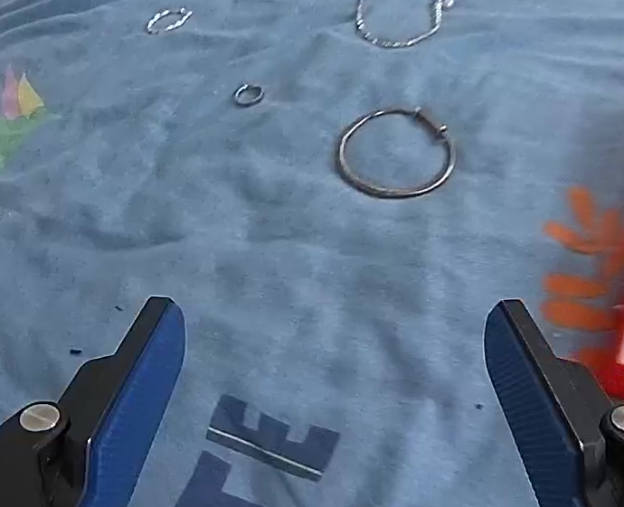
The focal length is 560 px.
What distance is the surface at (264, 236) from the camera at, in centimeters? 31
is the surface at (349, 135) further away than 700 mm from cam No.
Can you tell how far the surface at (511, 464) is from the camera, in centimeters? 22
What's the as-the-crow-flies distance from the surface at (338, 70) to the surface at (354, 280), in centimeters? 16
